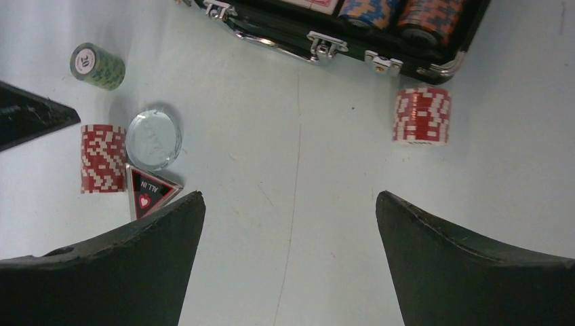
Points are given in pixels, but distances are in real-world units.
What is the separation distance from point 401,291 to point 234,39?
0.875ft

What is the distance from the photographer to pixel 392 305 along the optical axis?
0.24m

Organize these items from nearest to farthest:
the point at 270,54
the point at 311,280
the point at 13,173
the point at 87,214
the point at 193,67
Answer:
the point at 311,280 → the point at 270,54 → the point at 193,67 → the point at 87,214 → the point at 13,173

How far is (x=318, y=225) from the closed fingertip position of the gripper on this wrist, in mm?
118

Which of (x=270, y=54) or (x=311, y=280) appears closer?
(x=311, y=280)

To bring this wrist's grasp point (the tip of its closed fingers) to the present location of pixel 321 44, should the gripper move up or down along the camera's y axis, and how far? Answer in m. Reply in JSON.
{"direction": "up", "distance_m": 0.111}

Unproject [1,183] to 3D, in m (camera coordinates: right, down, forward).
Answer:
(-0.365, 0.025, 0.366)

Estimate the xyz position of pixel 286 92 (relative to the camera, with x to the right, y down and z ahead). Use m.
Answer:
(-0.003, -0.066, 0.273)

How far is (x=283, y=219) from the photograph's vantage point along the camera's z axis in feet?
0.88

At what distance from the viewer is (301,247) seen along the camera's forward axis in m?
0.26

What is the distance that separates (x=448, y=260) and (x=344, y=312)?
0.643ft

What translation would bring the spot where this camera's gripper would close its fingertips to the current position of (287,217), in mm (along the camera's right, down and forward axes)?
(-1, 31, 117)

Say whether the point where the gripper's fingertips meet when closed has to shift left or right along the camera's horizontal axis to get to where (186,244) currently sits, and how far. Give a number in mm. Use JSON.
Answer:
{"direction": "left", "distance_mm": 43}

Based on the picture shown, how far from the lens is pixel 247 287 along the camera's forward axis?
0.27 metres

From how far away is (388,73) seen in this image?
0.23 m

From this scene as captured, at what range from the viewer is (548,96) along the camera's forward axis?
0.22 m

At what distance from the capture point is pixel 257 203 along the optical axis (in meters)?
0.27

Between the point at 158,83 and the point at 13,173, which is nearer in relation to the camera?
the point at 158,83

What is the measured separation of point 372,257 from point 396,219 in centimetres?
13.9

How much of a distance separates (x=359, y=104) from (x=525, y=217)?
0.15m

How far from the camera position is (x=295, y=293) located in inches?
10.24

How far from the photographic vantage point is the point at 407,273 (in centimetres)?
10.8

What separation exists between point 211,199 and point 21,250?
10.46 inches

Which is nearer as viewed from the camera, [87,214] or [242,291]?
[242,291]

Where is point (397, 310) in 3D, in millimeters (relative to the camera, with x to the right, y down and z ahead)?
(88, 120, 237)

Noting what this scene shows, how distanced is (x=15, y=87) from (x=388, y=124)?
0.928ft

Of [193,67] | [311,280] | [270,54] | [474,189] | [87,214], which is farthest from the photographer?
[87,214]
